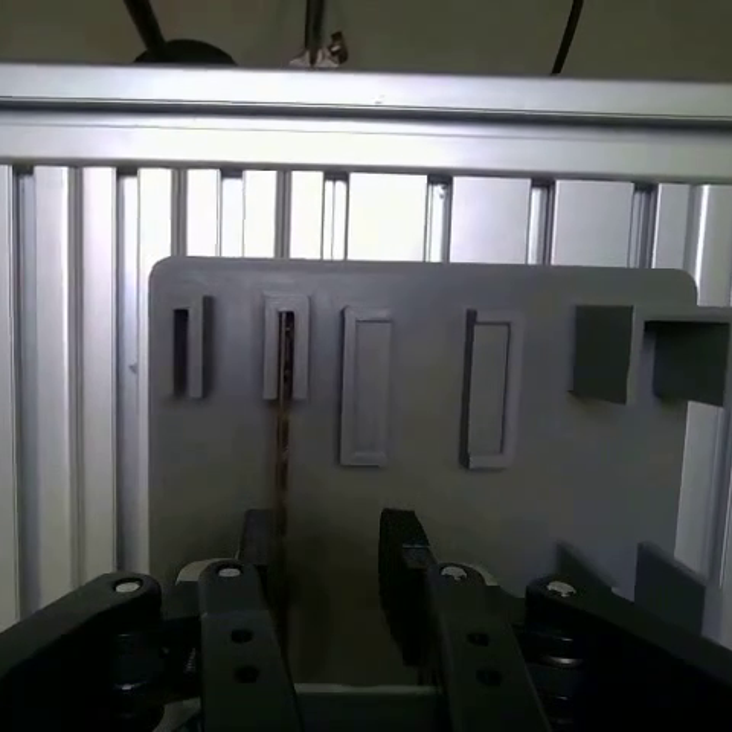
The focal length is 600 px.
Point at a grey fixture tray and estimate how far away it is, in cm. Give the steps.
Position in the image: (499, 400)
Edges: (151, 467), (679, 479)
Size in pixels = sqrt((679 - 151)^2 + (479 - 467)^2) = 528 px
Real size: about 20.5 cm
Depth = focal length * real size / size in pixels = 600 * 20.5 / 528 = 23.3 cm
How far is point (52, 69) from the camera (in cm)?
22.3
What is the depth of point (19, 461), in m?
0.239
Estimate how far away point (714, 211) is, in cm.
22.9
